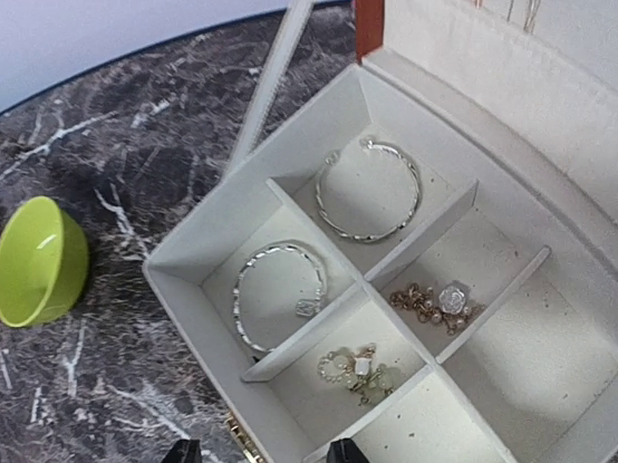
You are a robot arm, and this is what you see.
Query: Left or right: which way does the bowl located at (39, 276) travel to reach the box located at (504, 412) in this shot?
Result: right
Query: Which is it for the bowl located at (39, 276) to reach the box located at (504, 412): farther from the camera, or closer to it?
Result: closer
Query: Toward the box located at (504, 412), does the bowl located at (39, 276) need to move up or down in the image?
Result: down
